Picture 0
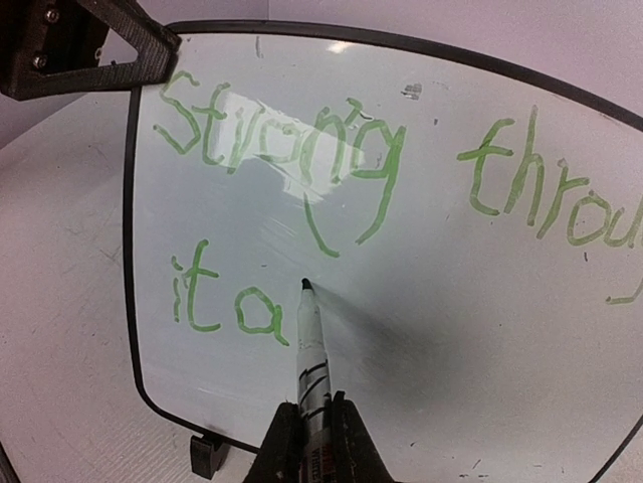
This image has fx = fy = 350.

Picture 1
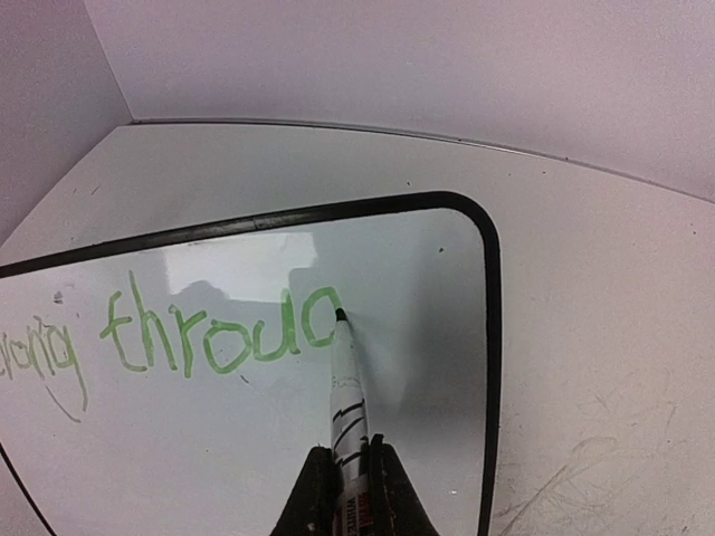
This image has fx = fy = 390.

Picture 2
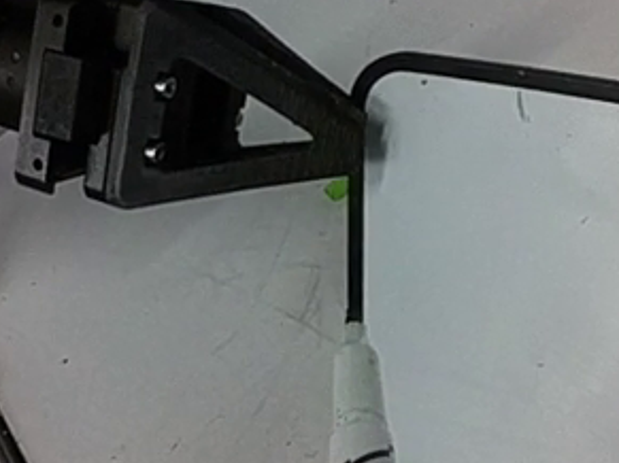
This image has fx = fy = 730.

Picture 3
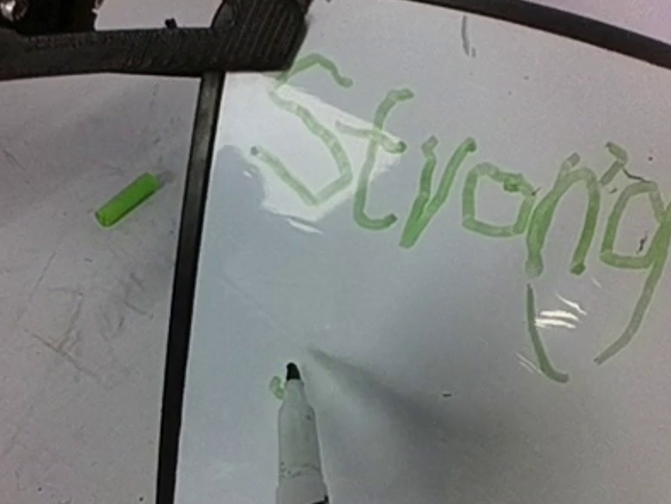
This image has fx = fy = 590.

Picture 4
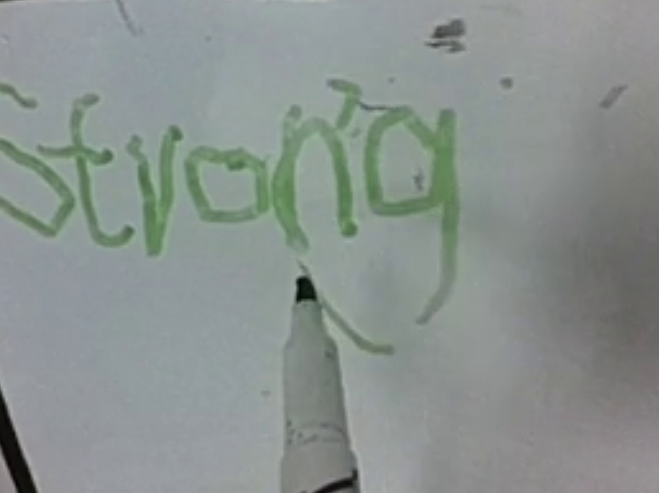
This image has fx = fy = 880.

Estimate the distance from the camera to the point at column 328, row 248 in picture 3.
About 14.3 centimeters from the camera.
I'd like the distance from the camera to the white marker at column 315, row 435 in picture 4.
11.3 centimeters from the camera.
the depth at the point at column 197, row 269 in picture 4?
The point at column 197, row 269 in picture 4 sits about 17.7 centimeters away.
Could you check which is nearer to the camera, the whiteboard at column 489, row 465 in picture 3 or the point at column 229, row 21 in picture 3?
The point at column 229, row 21 in picture 3 is the nearer one.
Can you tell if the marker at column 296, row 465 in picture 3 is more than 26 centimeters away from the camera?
No
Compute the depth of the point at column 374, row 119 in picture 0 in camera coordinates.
I'd say 11.7 centimeters.
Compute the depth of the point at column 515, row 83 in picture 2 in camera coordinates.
20.0 centimeters.
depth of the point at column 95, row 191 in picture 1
The depth is 53.6 centimeters.
